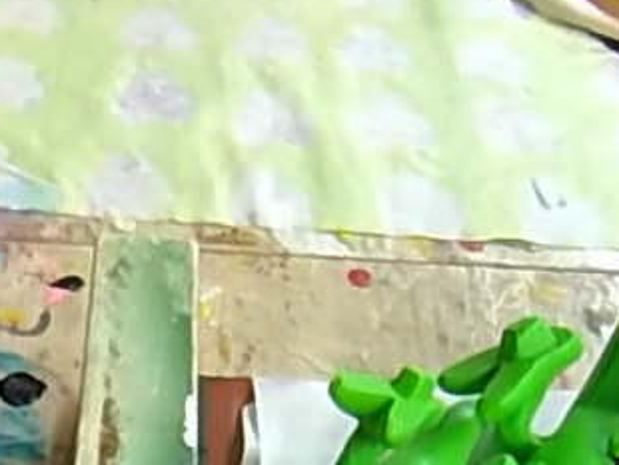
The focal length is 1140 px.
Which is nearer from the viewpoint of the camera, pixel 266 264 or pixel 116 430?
pixel 116 430

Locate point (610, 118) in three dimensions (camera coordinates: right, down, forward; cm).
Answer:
(8.8, -3.4, 34.1)

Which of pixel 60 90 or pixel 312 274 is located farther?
pixel 60 90

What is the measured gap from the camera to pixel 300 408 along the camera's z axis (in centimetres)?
23.0

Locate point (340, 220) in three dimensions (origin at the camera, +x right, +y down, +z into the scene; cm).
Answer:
(0.8, -0.3, 28.7)

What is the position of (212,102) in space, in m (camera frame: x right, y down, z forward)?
(-0.027, -0.037, 0.319)

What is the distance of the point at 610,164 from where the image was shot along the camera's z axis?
0.324 m

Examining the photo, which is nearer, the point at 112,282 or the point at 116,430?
the point at 116,430

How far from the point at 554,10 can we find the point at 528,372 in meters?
0.215

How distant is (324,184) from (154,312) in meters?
0.121

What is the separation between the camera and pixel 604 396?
7.79 inches

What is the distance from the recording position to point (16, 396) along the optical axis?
0.234 metres

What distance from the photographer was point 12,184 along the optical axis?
279mm

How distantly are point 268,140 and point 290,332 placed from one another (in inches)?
2.71

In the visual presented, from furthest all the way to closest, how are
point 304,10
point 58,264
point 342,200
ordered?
point 304,10 → point 342,200 → point 58,264

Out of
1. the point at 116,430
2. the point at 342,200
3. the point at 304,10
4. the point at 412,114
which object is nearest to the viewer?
the point at 116,430

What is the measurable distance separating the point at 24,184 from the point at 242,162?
57 millimetres

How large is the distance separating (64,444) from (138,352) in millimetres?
60

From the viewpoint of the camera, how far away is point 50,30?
1.086 ft

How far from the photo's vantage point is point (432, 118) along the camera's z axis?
0.327 meters

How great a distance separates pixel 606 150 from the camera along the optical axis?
32.8 centimetres

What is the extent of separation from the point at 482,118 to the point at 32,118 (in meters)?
0.128

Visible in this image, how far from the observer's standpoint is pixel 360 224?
0.287 metres
